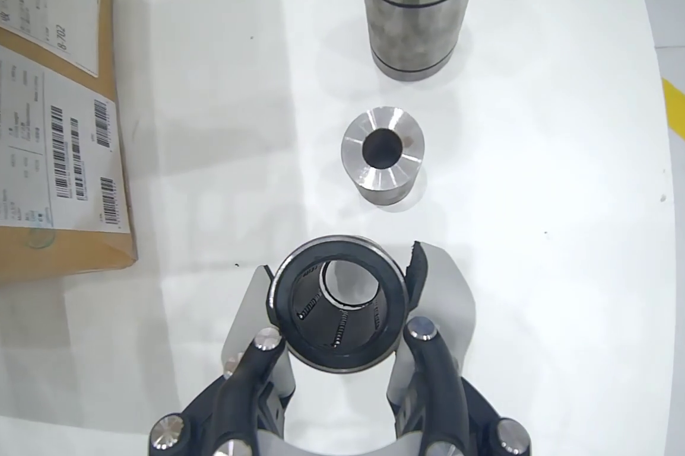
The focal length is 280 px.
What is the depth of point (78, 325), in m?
0.228
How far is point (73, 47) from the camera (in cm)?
16.5
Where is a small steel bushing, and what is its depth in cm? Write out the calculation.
Location: (384, 156)
Edge pixels: (348, 173), (422, 136)
Apparent size = √((422 − 348)² + (173 − 136)²) = 83 px
True size ≈ 3.7 cm
Distance = focal length × true size ÷ apparent size = 280 × 3.7 ÷ 83 = 12.5 cm
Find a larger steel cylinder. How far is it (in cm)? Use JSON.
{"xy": [417, 19], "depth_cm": 11.8}
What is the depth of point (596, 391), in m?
0.160
